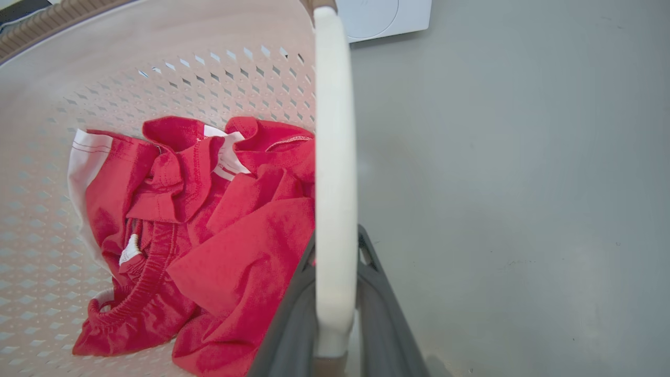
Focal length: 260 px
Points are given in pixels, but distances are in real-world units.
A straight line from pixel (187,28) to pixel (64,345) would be 21.3 cm long.
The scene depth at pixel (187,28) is 12.7 cm.
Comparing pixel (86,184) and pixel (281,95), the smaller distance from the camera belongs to pixel (281,95).
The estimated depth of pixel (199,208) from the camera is 19.0 cm.
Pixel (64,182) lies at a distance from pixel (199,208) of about 9.5 cm.
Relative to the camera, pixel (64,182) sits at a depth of 17.8 cm.
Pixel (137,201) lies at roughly 19.7 cm from the camera.
